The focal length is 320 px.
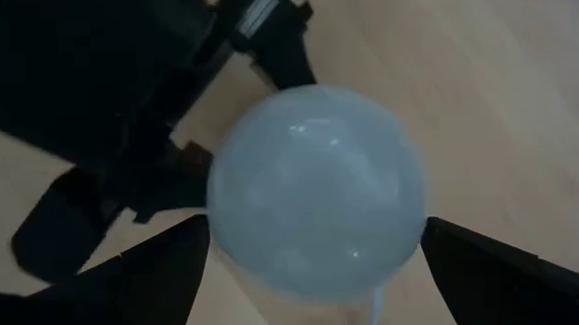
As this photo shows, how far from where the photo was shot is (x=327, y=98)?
0.307 feet

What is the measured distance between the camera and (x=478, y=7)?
21.6 centimetres

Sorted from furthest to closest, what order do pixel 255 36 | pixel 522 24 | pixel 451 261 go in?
1. pixel 522 24
2. pixel 255 36
3. pixel 451 261

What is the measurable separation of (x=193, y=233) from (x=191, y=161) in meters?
0.051

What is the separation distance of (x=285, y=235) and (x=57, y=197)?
8.7 centimetres

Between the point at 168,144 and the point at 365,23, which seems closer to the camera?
the point at 168,144

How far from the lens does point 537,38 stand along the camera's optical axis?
21.6cm

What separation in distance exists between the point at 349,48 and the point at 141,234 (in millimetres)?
188

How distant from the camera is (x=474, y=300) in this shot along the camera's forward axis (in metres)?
0.081

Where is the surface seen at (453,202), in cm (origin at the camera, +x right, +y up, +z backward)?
(11.0, -2.7, -21.9)

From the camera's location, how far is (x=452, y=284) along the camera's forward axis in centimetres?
8.9

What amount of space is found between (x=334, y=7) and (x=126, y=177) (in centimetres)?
16.9

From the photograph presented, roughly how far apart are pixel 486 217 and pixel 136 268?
225 mm

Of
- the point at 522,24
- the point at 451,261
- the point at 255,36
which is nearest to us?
the point at 451,261

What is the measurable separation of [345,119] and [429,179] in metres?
0.150

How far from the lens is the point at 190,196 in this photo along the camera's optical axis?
13.9cm

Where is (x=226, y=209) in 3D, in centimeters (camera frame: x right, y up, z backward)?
(-1.8, -1.4, -9.3)

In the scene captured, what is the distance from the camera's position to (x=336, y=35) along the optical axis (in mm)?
216

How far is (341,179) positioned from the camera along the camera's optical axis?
9.1 cm

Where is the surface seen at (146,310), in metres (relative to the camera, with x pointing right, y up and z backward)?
(-0.031, -0.032, -0.068)

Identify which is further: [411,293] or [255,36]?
[411,293]

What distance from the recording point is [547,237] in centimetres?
22.0

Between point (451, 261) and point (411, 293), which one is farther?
point (411, 293)
